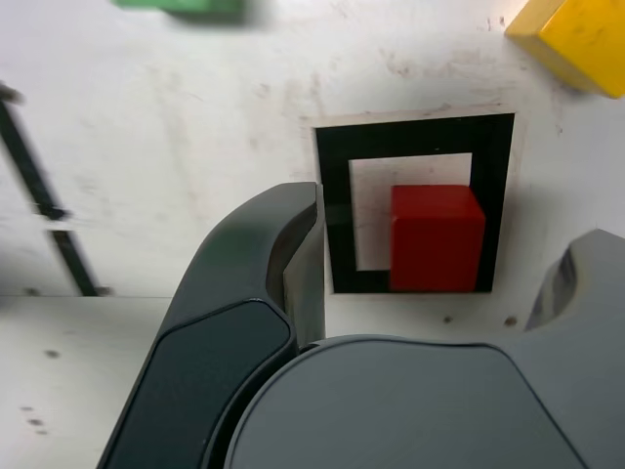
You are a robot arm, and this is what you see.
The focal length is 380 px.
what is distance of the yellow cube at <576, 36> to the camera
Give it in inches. Roughly 5.1 inches from the viewpoint.
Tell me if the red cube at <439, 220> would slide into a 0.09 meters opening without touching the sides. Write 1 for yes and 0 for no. 1
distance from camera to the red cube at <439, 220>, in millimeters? Its depth is about 169 millimeters.
